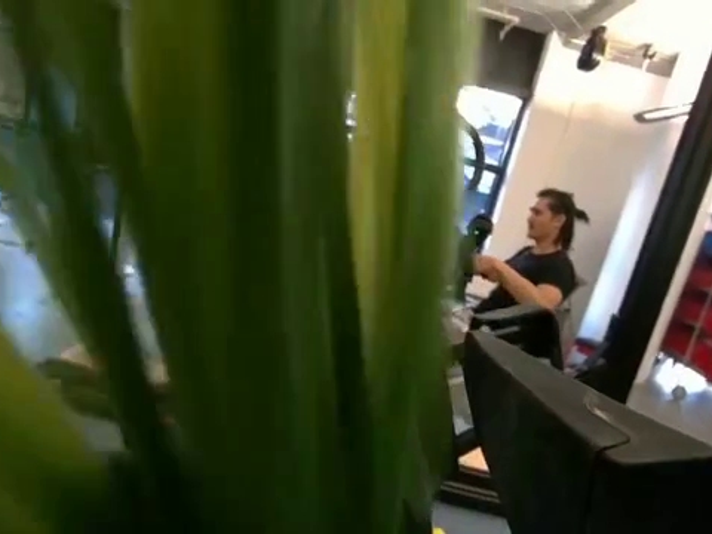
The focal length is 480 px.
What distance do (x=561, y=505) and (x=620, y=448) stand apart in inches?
0.56

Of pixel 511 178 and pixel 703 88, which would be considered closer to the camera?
pixel 703 88

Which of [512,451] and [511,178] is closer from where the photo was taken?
[512,451]

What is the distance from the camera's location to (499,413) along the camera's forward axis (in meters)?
0.09

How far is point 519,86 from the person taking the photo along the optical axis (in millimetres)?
4456

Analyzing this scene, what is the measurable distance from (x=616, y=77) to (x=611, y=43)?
29.7 centimetres

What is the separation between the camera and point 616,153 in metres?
4.32

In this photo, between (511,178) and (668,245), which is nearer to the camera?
(668,245)

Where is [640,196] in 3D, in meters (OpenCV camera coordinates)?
(2.524, -0.626, 4.278)

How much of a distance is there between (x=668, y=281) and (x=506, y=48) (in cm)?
451.6

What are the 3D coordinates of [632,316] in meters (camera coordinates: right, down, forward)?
(0.337, 0.061, 0.586)

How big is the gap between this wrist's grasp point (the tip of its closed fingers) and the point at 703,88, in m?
0.63

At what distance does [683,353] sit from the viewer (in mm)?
4147

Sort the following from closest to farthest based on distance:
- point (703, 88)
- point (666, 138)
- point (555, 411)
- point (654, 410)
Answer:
point (555, 411), point (703, 88), point (654, 410), point (666, 138)

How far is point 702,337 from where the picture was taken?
13.289ft

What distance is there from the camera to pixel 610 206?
4.34m

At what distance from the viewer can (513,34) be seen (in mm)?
4452

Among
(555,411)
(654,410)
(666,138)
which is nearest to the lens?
(555,411)

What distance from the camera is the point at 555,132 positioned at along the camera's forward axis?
14.425ft

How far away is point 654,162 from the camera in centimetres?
425.3

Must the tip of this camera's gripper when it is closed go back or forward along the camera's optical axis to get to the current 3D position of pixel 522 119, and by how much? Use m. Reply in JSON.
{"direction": "forward", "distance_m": 4.307}

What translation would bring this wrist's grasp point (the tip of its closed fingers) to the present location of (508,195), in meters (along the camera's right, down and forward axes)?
(1.385, -0.680, 4.323)

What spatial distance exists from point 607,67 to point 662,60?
42.7 centimetres

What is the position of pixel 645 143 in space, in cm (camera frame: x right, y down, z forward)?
(257.1, -109.9, 426.8)

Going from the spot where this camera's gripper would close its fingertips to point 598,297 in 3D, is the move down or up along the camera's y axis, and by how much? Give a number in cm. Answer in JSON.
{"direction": "down", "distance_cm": 26.1}

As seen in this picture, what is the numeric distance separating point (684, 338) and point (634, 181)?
1439 millimetres

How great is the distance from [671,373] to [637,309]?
4.33 meters
